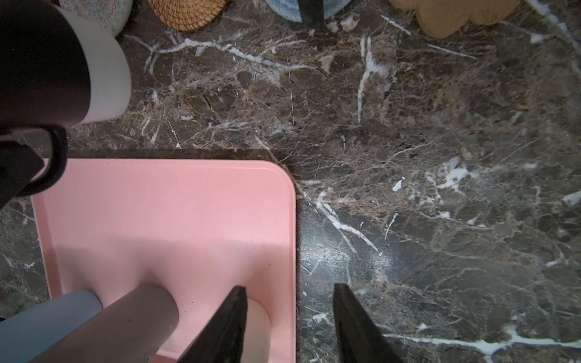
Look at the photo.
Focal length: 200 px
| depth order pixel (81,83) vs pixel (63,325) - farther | pixel (63,325) |
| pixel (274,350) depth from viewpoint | 25 centimeters |
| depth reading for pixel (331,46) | 19 centimeters |
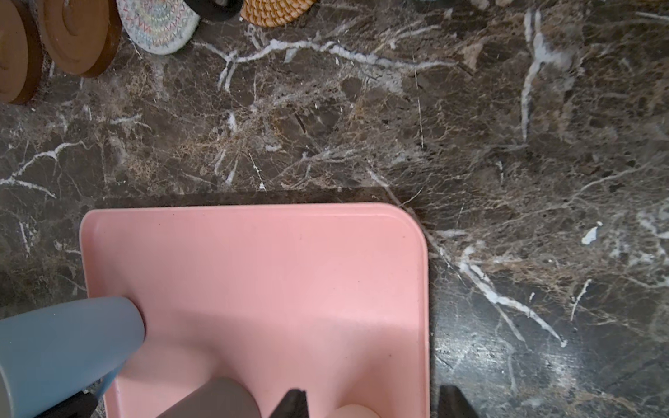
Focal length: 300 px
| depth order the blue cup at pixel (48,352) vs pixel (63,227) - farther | pixel (63,227) |
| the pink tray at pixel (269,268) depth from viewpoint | 27 centimeters |
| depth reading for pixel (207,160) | 30 centimeters |
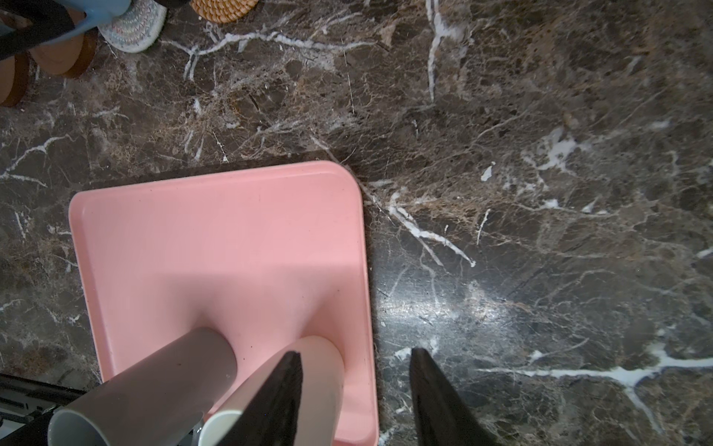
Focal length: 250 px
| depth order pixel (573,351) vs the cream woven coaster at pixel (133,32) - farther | the cream woven coaster at pixel (133,32) |
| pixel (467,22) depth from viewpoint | 18 centimeters |
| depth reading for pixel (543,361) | 20 centimeters |
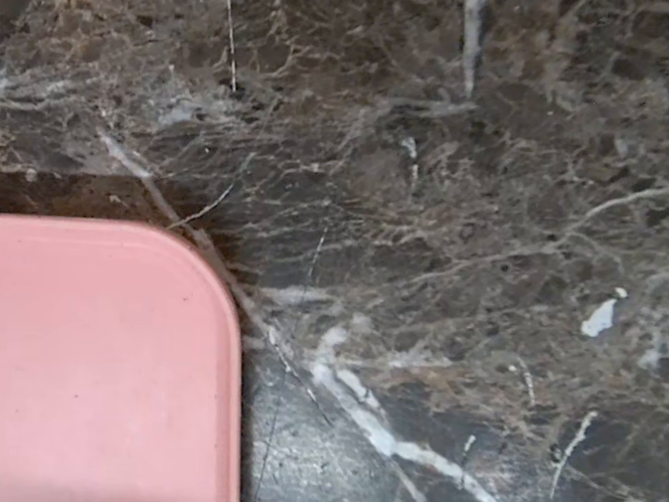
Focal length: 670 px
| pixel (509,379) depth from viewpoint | 21 centimeters |
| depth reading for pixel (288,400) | 21 centimeters |
